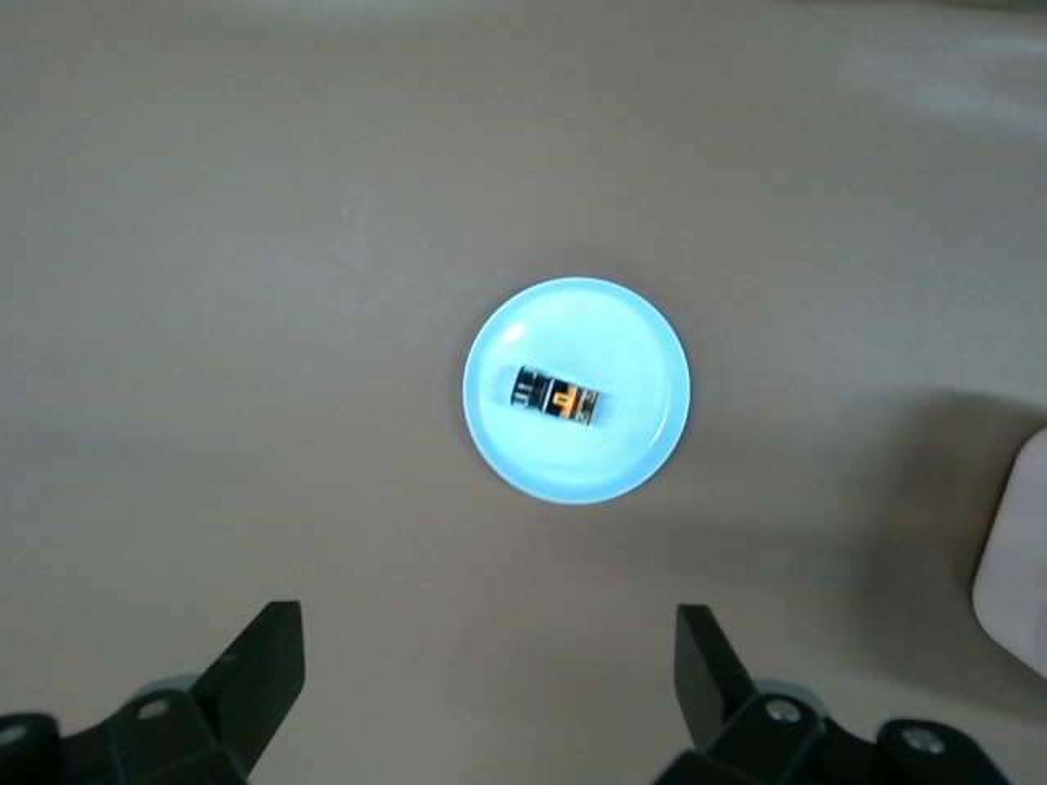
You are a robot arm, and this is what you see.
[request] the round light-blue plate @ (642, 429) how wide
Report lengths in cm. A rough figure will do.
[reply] roughly 19 cm
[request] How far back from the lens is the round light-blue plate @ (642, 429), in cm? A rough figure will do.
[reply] roughly 53 cm
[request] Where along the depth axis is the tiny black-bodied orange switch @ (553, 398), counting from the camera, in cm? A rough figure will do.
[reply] roughly 50 cm
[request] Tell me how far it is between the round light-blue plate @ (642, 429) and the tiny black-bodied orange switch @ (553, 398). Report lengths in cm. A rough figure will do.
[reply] roughly 9 cm
